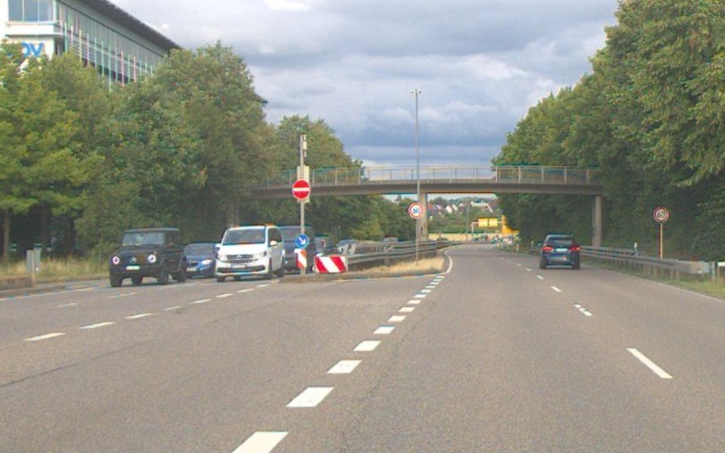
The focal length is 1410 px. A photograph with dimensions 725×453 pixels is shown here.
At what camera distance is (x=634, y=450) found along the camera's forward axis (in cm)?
990

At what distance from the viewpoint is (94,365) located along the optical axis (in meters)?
17.1

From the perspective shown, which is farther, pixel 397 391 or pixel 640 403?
pixel 397 391

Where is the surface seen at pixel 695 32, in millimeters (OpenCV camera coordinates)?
(11668, -6506, 48649)

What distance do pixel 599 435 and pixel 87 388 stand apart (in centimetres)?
588

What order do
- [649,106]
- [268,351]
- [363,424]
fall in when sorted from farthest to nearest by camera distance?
1. [649,106]
2. [268,351]
3. [363,424]

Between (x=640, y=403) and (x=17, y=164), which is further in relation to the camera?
(x=17, y=164)

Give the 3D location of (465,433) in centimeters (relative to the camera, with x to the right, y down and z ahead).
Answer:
(79, 152, 1085)

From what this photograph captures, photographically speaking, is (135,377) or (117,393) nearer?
(117,393)

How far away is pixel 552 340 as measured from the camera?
66.3ft

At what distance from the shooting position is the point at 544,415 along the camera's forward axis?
11916mm

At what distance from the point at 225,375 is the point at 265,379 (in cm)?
74

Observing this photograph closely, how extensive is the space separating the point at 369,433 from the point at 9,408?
3667mm

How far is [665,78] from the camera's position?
4970 cm

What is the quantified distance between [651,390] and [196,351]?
22.7ft

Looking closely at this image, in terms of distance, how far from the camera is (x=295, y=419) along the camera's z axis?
1186cm

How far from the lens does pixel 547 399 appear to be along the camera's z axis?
42.7 ft

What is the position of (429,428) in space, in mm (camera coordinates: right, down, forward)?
(532, 1528, 11185)

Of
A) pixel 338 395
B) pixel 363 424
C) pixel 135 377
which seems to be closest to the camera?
pixel 363 424

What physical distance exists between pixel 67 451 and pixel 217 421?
1.70m

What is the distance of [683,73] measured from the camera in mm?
49604

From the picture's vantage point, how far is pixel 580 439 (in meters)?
10.4

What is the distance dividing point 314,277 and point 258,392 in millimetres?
30905
